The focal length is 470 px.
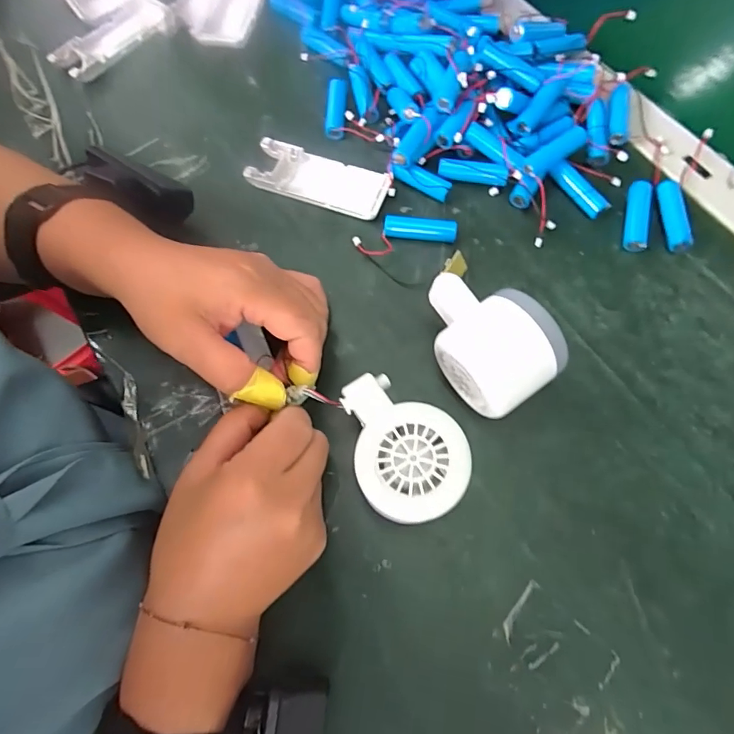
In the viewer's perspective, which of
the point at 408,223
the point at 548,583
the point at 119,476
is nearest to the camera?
the point at 548,583

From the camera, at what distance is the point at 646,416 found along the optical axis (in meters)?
0.28

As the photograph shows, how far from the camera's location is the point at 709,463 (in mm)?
274

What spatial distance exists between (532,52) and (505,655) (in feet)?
1.35

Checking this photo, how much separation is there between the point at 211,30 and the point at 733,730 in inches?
23.53

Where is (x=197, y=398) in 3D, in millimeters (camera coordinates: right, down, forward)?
(-109, 20, 310)

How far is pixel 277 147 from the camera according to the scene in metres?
0.36

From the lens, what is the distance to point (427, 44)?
35.8cm

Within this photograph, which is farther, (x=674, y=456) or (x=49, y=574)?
(x=674, y=456)

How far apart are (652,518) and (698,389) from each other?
8.7 cm

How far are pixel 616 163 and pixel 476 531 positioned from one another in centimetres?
28.1

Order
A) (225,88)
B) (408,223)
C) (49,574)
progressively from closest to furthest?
(49,574) → (408,223) → (225,88)

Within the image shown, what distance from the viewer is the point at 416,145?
34.5 cm

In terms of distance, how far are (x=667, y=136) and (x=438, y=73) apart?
179 millimetres

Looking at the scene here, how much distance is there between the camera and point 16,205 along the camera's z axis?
278mm

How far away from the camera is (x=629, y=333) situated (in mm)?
302

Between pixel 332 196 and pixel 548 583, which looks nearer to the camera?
pixel 548 583

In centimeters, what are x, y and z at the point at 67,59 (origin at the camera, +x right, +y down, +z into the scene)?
(-25.4, -26.2, 40.2)

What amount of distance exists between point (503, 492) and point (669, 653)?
11.3 centimetres

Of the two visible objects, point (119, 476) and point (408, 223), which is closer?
point (119, 476)

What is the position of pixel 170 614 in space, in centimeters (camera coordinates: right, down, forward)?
(-9.1, 11.4, 22.3)

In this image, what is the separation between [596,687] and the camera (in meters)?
0.24

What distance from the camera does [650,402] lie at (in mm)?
287
